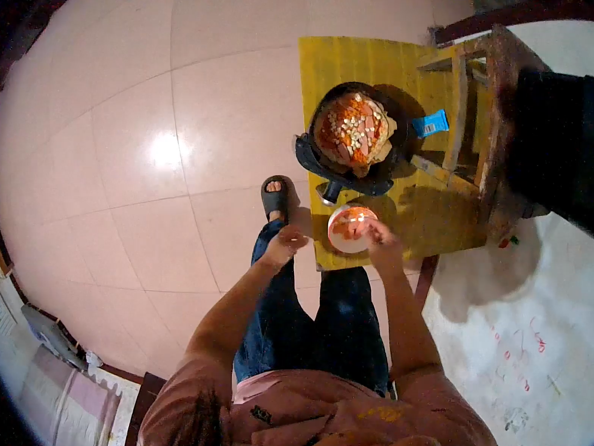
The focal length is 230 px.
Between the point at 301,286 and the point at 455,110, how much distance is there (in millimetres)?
663

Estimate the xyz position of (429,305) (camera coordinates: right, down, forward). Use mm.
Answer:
(717, 458, 1070)

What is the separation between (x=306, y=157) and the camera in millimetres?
433

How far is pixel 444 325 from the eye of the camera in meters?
0.900

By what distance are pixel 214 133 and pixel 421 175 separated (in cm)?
79.8

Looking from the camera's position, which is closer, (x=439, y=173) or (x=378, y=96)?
(x=439, y=173)

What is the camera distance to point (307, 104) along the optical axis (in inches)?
18.96

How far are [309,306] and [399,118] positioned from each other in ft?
1.889

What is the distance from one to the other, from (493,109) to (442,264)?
90.5cm

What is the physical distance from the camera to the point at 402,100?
1.525 feet

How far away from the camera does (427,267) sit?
42.66 inches

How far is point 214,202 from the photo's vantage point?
101.9cm

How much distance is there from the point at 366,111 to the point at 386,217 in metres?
0.302

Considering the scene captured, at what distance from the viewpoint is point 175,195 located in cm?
101.9

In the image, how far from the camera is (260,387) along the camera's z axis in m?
0.401

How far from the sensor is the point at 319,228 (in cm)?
63.9

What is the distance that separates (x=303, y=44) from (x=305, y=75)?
8.2 centimetres

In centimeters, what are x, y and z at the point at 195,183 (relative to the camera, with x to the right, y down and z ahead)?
(-46.6, -18.0, 98.6)

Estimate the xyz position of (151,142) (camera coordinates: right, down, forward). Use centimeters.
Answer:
(-69.3, -37.0, 89.1)
